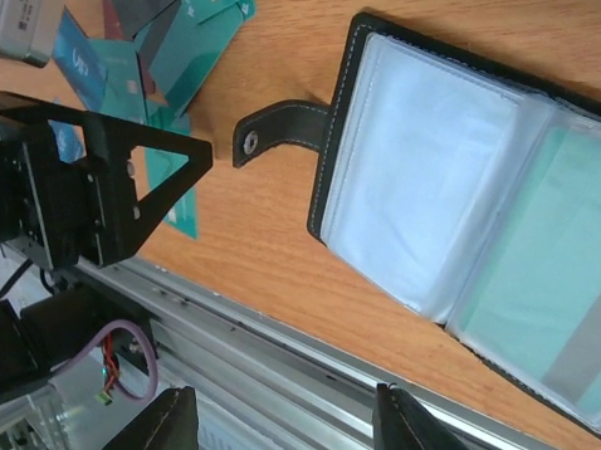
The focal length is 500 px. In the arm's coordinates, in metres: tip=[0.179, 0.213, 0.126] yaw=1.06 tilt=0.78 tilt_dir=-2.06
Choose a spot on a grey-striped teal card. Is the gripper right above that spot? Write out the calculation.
Grey-striped teal card: at (587, 280)
Going straight down, the gripper lands at: (515, 236)
Gap right in the picture ≈ 0.024 m
Gap up in the picture ≈ -0.007 m
Picture right, in the arm's axes = (cos(yaw), sin(yaw)) = (cos(1.06), sin(1.06)) = (0.489, 0.872)
Picture up, in the arm's axes = (-sin(yaw), cos(yaw)) = (-0.872, 0.489)
Move = gap right × picture right + gap up × picture up = 0.024 × (0.489, 0.872) + (-0.007) × (-0.872, 0.489) = (0.018, 0.018) m
Target = tip + move = (0.179, 0.213) + (0.018, 0.018) = (0.197, 0.231) m
Length of the move = √(0.018² + 0.018²) = 0.025 m
Lined up (within 0.02 m)? 0.025 ≥ 0.02, so no
